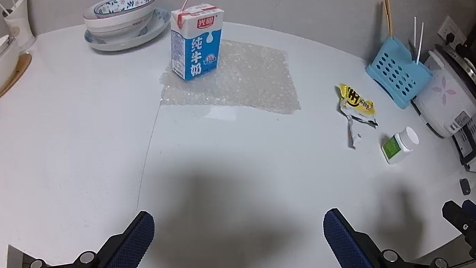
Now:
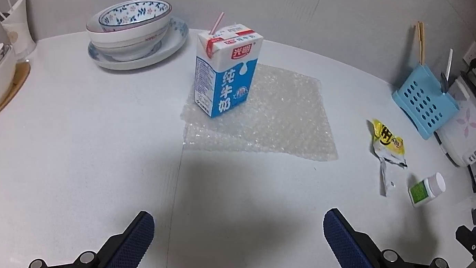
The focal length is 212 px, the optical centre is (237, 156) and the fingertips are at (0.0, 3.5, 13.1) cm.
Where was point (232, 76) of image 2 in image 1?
[200, 44]
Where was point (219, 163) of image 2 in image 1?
[191, 115]
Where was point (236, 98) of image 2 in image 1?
[206, 63]
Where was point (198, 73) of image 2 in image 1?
[173, 43]
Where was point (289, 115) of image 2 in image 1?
[255, 78]
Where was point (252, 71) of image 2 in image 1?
[217, 40]
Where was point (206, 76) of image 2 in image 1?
[179, 45]
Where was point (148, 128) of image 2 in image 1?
[133, 91]
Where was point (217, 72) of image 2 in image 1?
[186, 39]
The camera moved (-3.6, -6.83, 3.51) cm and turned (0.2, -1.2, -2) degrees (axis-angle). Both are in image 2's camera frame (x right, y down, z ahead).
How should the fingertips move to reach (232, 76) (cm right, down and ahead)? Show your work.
In image 1: (200, 44)
Lens distortion: too large to triangulate
Depth ≈ 23.9 cm
Right of the camera ≈ -0.6 cm
Down from the camera ≈ -9.4 cm
From the fingertips = (right, down, depth) - fingertips = (-0.6, -9.4, 23.9) - (0.0, 3.5, 13.1) = (-0.6, -12.9, 10.8) cm
Is that point where the fingertips would close? no
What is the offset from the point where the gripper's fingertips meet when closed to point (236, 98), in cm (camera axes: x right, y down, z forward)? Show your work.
In image 1: (206, 63)
Lens distortion: too large to triangulate
Depth ≈ 27.9 cm
Right of the camera ≈ -0.2 cm
Down from the camera ≈ -7.8 cm
From the fingertips = (right, down, depth) - fingertips = (-0.2, -7.8, 27.9) - (0.0, 3.5, 13.1) = (-0.2, -11.3, 14.8) cm
Is that point where the fingertips would close? no
